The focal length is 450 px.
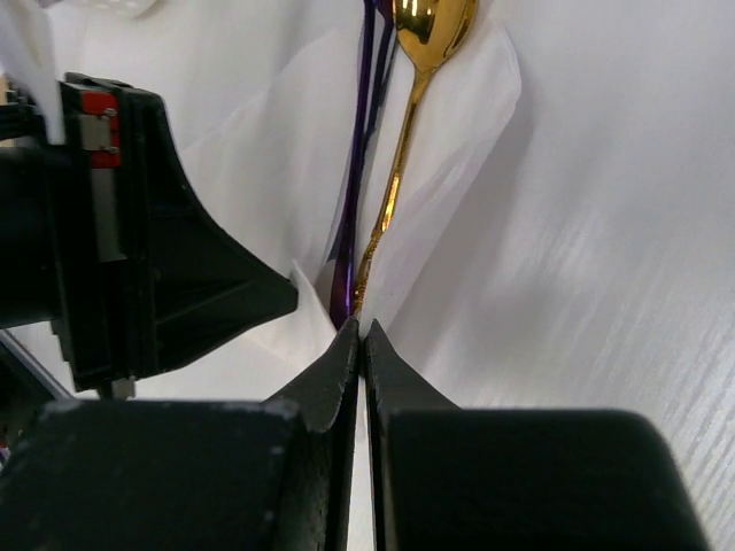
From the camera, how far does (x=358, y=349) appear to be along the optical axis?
12.2 centimetres

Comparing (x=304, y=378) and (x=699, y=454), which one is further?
(x=699, y=454)

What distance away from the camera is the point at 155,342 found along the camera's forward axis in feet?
0.513

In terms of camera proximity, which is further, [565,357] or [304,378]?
[565,357]

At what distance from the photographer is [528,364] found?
183 mm

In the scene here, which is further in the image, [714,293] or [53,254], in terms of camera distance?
[714,293]

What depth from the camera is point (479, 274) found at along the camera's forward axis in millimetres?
192

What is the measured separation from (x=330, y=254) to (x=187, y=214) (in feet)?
0.278

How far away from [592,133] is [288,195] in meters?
0.147

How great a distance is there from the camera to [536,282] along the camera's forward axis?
0.181 m

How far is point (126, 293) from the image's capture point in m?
0.142

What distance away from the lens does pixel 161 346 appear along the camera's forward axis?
16.8 cm

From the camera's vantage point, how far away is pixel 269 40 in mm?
244

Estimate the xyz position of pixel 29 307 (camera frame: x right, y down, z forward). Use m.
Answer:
(-0.101, 0.010, 0.132)

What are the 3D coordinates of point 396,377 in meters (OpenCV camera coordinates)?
(0.006, 0.022, 0.096)

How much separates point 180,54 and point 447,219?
207 mm

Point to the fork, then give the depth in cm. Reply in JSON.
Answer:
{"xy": [358, 173], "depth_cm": 21.7}

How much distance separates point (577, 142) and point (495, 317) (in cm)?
7.6
